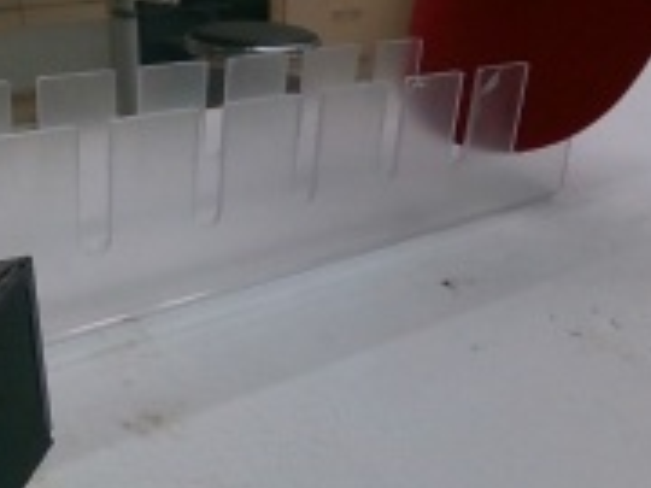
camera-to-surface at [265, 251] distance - 281 millimeters
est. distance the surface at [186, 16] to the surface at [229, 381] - 2528 millimeters
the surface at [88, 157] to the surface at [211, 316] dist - 68 millimeters
